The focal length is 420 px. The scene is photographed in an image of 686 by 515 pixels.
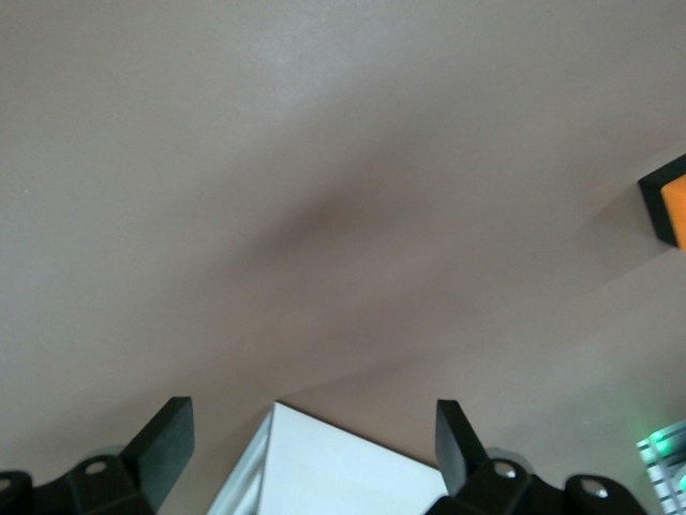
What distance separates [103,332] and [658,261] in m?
0.610

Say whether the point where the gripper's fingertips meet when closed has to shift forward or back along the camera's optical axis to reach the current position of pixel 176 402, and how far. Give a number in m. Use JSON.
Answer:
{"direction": "back", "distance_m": 0.022}

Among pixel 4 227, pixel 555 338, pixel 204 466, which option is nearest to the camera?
pixel 4 227

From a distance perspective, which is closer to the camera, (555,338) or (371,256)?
(371,256)

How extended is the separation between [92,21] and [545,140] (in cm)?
40.8

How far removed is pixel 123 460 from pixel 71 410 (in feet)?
1.546

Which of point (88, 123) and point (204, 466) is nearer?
point (88, 123)

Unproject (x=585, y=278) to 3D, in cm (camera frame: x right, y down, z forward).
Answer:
(26.3, 2.1, 45.2)

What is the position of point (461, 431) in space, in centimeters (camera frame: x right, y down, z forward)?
(3.5, 5.2, 12.3)

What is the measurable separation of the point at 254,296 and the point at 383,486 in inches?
10.27

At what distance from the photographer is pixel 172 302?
43.8cm

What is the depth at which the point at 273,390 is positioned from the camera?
48.9cm

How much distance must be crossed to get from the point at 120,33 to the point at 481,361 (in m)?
0.486

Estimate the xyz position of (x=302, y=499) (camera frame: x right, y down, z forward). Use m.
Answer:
(-0.041, 0.230, 0.394)

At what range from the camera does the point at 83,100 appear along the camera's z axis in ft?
1.173

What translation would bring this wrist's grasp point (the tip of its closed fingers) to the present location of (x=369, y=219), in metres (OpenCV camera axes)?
(0.034, -0.099, 0.250)

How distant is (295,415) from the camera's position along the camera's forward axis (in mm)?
488

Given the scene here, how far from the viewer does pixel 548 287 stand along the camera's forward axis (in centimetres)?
45.4

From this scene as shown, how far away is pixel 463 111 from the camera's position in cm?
37.8

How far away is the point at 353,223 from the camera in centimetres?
41.4

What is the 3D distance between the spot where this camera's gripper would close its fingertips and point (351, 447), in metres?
0.369

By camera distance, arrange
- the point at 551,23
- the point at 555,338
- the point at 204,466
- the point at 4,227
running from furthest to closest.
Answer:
the point at 204,466 → the point at 555,338 → the point at 4,227 → the point at 551,23

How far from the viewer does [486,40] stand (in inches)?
14.00

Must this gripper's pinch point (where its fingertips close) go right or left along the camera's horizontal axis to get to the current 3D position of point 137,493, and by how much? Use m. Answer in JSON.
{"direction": "left", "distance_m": 0.043}

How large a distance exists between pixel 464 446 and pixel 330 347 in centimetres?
36.0

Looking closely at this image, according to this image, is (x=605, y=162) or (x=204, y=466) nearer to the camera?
(x=605, y=162)

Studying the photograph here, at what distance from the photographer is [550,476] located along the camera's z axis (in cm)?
57.3
